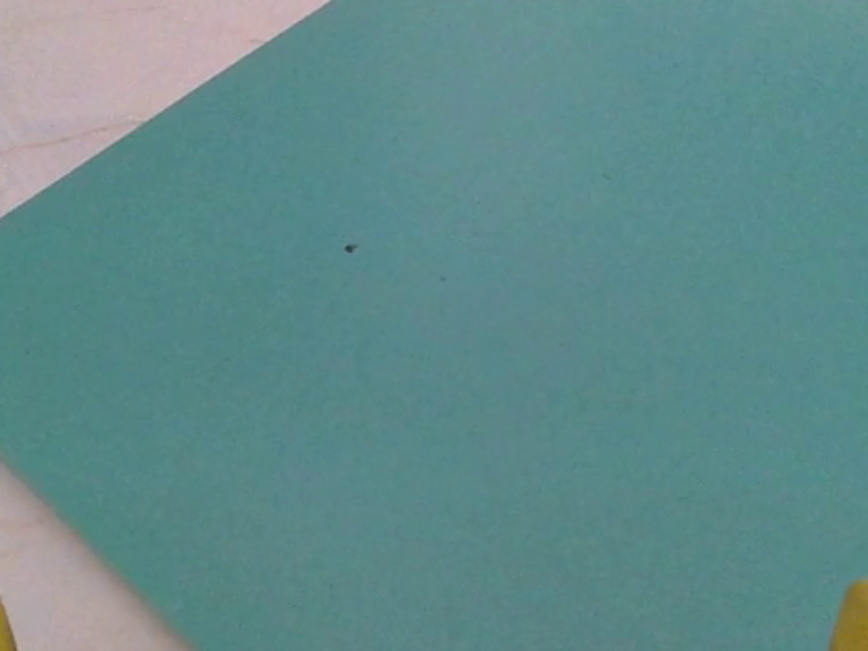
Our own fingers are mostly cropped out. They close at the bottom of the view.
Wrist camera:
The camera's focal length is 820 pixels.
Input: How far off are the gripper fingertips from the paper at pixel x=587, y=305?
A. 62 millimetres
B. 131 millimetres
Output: B
